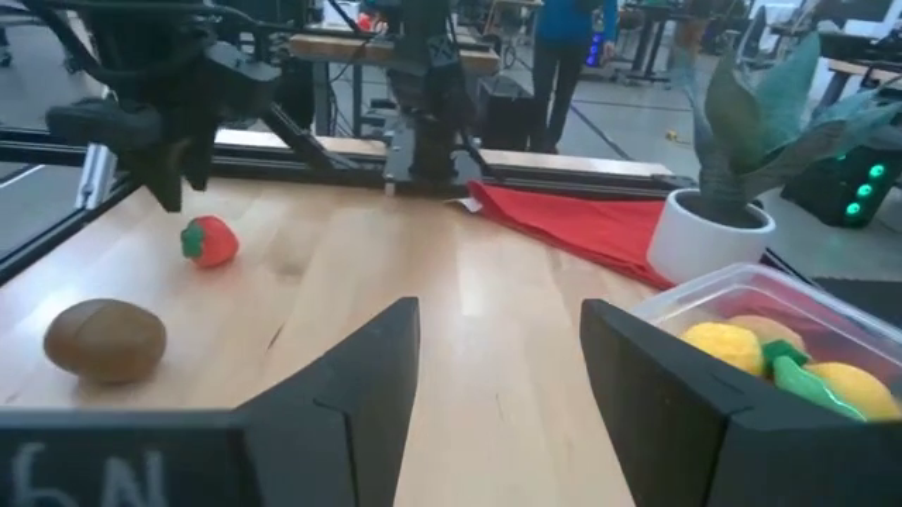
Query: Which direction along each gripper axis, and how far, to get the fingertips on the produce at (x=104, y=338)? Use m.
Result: left: 0.222 m; down: 0.094 m; forward: 0.144 m
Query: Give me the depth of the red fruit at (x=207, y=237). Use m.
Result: approximately 0.396 m
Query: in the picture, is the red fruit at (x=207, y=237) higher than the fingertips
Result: yes
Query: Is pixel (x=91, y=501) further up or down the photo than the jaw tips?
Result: down
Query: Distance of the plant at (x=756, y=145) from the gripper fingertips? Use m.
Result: approximately 0.389 m
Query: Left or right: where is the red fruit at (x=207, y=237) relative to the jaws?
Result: left
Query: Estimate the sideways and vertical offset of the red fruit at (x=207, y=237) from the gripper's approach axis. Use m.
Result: left: 0.221 m; down: 0.075 m
